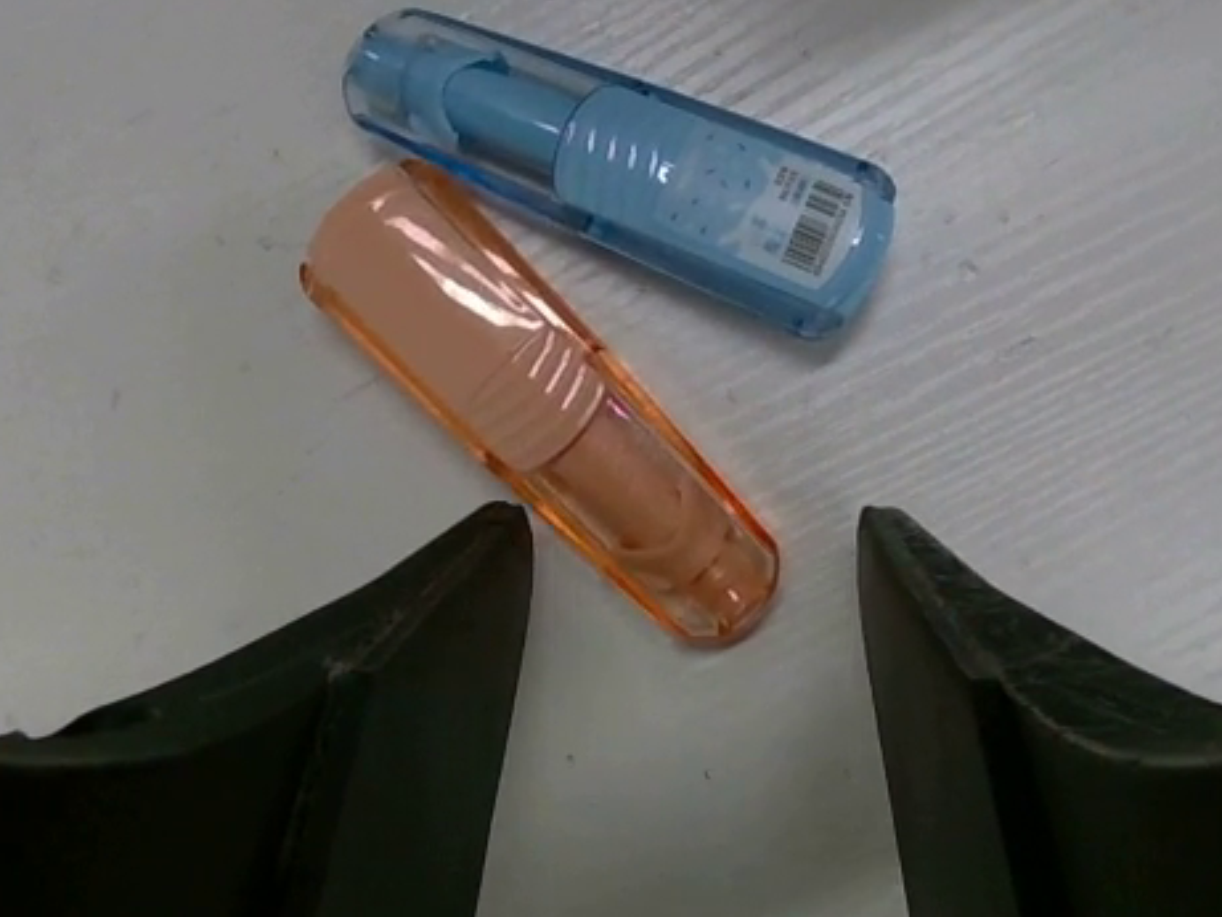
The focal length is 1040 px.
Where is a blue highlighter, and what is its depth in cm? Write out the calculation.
Position in the image: (732, 205)
Edge pixels: (358, 40), (879, 270)
Apparent size = sqrt((879 - 358)^2 + (270 - 40)^2) = 570 px
Real size ≈ 8.5 cm
Distance = focal length * real size / apparent size = 1040 * 8.5 / 570 = 15.5 cm
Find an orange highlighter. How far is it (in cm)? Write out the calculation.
Position in the image: (409, 266)
Edge pixels: (345, 199), (763, 617)
Apparent size = sqrt((763 - 345)^2 + (617 - 199)^2) = 591 px
Real size ≈ 8.8 cm
Distance = focal length * real size / apparent size = 1040 * 8.8 / 591 = 15.5 cm
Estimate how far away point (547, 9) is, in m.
0.16
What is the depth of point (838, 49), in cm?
16.1
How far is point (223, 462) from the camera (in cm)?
16.0
